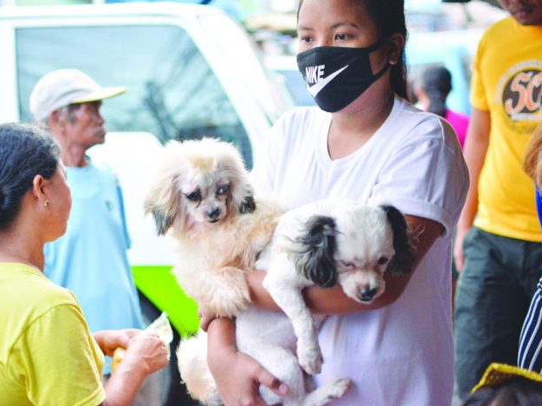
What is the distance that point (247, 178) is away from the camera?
243 cm

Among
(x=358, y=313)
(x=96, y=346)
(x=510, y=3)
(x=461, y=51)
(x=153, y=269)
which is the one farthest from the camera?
(x=461, y=51)

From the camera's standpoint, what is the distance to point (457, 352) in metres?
3.79

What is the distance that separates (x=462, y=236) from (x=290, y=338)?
2.52 m

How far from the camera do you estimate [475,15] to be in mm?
13586

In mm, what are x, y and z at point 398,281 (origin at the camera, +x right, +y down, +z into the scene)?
(328, 201, 1888)

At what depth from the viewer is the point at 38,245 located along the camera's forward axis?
2.30 meters

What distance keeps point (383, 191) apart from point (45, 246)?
2519 mm

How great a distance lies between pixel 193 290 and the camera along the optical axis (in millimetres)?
2315

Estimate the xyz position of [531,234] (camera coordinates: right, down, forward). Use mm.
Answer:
(1282, 158, 3627)

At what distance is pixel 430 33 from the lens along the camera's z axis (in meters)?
10.6

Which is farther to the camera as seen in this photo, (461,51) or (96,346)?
(461,51)

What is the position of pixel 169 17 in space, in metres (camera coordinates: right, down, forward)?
(-0.65, -1.19, 4.72)

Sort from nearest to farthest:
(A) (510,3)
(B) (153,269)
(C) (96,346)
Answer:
(C) (96,346)
(A) (510,3)
(B) (153,269)

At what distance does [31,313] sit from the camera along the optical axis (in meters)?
2.06

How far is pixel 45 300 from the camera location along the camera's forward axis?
2083 millimetres

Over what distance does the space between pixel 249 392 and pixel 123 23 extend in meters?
3.32

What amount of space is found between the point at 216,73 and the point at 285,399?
2.94 metres

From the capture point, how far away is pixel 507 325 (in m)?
3.60

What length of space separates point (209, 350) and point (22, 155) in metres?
0.83

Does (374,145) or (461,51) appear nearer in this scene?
(374,145)

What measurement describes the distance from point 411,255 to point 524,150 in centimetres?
205
